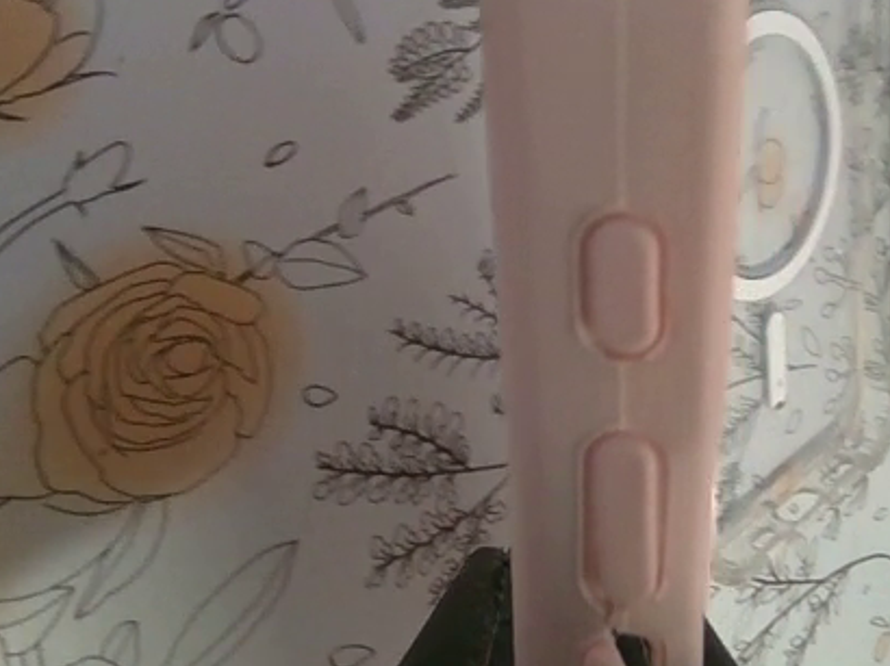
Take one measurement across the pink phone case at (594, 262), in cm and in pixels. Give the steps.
True size ≈ 1.2 cm
Endpoints: (500, 262), (734, 262)
Apparent size = 734 - 500 = 234 px
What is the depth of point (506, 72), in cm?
4.4
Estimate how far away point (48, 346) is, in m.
0.092
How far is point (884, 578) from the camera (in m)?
0.249
